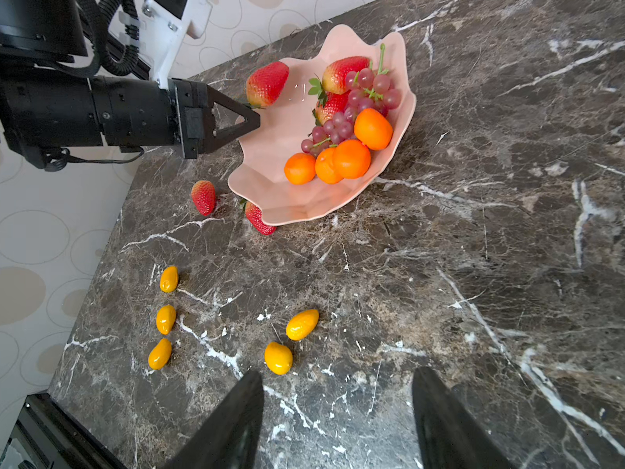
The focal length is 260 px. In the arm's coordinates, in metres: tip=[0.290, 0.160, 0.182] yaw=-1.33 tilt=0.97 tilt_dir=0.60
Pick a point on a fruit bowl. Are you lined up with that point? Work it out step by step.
Fruit bowl: at (288, 202)
Going straight down, the gripper lands at: (425, 363)
Offset right in the picture ≈ -0.136 m
Offset up in the picture ≈ 0.171 m
Picture right, in the arm's axes = (cos(yaw), sin(yaw)) = (cos(-1.33), sin(-1.33)) = (0.238, -0.971)
Picture up, in the arm's axes = (-sin(yaw), cos(yaw)) = (0.971, 0.238)
Move = offset right × picture right + offset up × picture up = -0.136 × (0.238, -0.971) + 0.171 × (0.971, 0.238) = (0.134, 0.173) m
Target = tip + move = (0.290, 0.160) + (0.134, 0.173) = (0.424, 0.333) m
Length of the move = √(0.134² + 0.173²) = 0.219 m
Lined up (within 0.02 m)? 0.219 ≥ 0.02, so no
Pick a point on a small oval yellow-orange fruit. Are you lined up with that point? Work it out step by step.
Small oval yellow-orange fruit: at (160, 354)
Going straight down, the gripper lands at: (425, 363)
Offset right in the picture ≈ -0.361 m
Offset up in the picture ≈ 0.011 m
Picture right, in the arm's axes = (cos(yaw), sin(yaw)) = (cos(-1.33), sin(-1.33)) = (0.238, -0.971)
Picture up, in the arm's axes = (-sin(yaw), cos(yaw)) = (0.971, 0.238)
Move = offset right × picture right + offset up × picture up = -0.361 × (0.238, -0.971) + 0.011 × (0.971, 0.238) = (-0.075, 0.353) m
Target = tip + move = (0.290, 0.160) + (-0.075, 0.353) = (0.215, 0.513) m
Length of the move = √((-0.075)² + 0.353²) = 0.361 m
Lined up (within 0.02 m)? 0.361 ≥ 0.02, so no
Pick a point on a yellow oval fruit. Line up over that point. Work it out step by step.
Yellow oval fruit: at (300, 326)
Going straight down, the gripper lands at: (425, 363)
Offset right in the picture ≈ -0.120 m
Offset up in the picture ≈ 0.035 m
Picture right, in the arm's axes = (cos(yaw), sin(yaw)) = (cos(-1.33), sin(-1.33)) = (0.238, -0.971)
Picture up, in the arm's axes = (-sin(yaw), cos(yaw)) = (0.971, 0.238)
Move = offset right × picture right + offset up × picture up = -0.120 × (0.238, -0.971) + 0.035 × (0.971, 0.238) = (0.005, 0.125) m
Target = tip + move = (0.290, 0.160) + (0.005, 0.125) = (0.295, 0.285) m
Length of the move = √(0.005² + 0.125²) = 0.125 m
Lined up before moving (within 0.02 m)? 0.125 ≥ 0.02, so no
